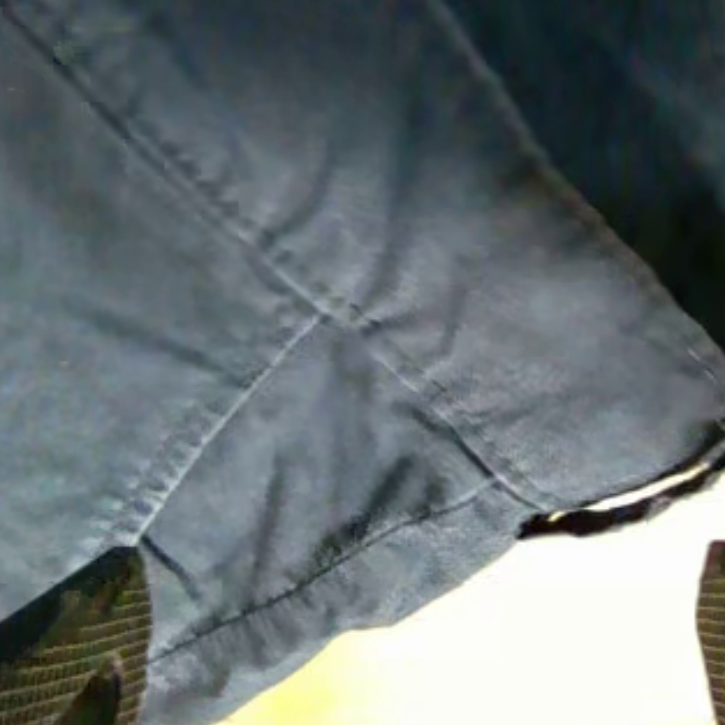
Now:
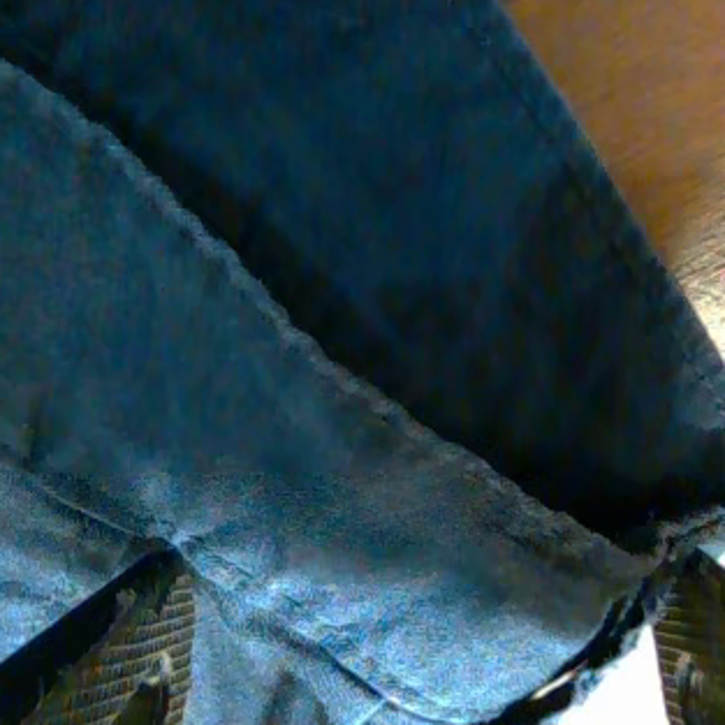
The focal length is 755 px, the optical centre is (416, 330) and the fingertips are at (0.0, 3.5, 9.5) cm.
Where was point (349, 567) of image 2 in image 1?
[499, 359]
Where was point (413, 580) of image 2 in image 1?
[548, 375]
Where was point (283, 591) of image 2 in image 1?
[435, 377]
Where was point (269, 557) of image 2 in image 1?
[437, 343]
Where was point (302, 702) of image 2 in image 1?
[413, 481]
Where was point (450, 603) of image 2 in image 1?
[573, 398]
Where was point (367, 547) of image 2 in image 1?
[520, 343]
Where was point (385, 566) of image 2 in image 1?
[530, 361]
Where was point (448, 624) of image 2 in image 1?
[566, 416]
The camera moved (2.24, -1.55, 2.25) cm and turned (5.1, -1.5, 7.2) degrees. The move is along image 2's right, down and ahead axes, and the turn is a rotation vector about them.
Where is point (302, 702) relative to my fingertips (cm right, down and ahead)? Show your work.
Same point in image 1: (413, 481)
Lens distortion: small
Corrected for the turn = (413, 481) rotated by (-5.1, 1.5, -7.2) degrees = (457, 550)
Parallax in x = 457 - 302 = 155 px
Pixels from centre = 457 - 416 = 41 px
Depth = (focal length · move right - pixels from centre · move ahead) / parallax = (755 · 2.24 - 41 · 2.25) / 155 = (1691.2 - 92.25) / 155 = 1598.95 / 155 = 10.3 cm
Right of the camera = (x - centre x) · depth / focal length = (302 - 416) · 10.3 / 755 = -1.6 cm
Down from the camera = (y - centre y) · depth / focal length = (702 - 330) · 10.3 / 755 = 5.1 cm
From the fingertips = (right, down, depth) - fingertips = (-1.6, 5.1, 10.3) - (0.0, 3.5, 9.5) = (-1.6, 1.6, 0.8) cm
Between the fingers? no
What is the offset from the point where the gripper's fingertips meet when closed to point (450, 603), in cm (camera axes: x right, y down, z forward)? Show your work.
Same point in image 1: (573, 398)
Lens distortion: small
Corrected for the turn = (573, 398) rotated by (-5.1, 1.5, -7.2) degrees = (607, 445)
Parallax in y = 445 - 603 = -158 px
Pixels from centre = 445 - 330 = 115 px
Depth = (focal length · move down - pixels from centre · move ahead) / parallax = (755 · (-1.55) - 115 · 2.25) / (-158) = (-1170.25 - 258.75) / (-158) = -1429 / (-158) = 9.0 cm
Right of the camera = (x - centre x) · depth / focal length = (450 - 416) · 9.0 / 755 = 0.4 cm
Down from the camera = (y - centre y) · depth / focal length = (603 - 330) · 9.0 / 755 = 3.3 cm
From the fingertips = (right, down, depth) - fingertips = (0.4, 3.3, 9.0) - (0.0, 3.5, 9.5) = (0.4, -0.2, -0.5) cm
Between the fingers? yes
